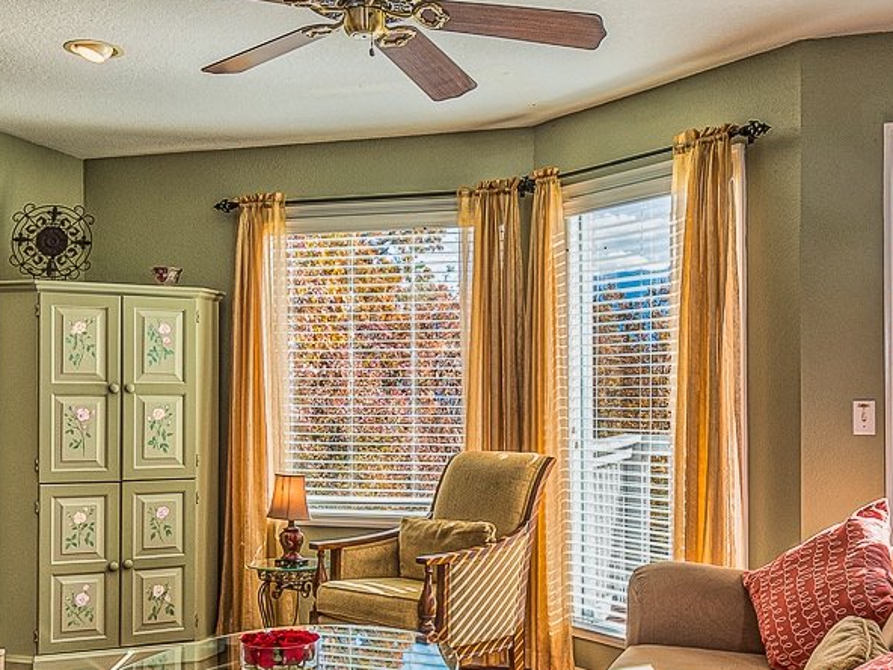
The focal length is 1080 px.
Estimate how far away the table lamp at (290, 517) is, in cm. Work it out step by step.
Edge pixels: (288, 473), (288, 565)
Real size: about 40.3 cm
Apparent size = 565 - 473 = 92 px
Distance from the camera = focal length * real size / apparent size = 1080 * 40.3 / 92 = 473.1 cm
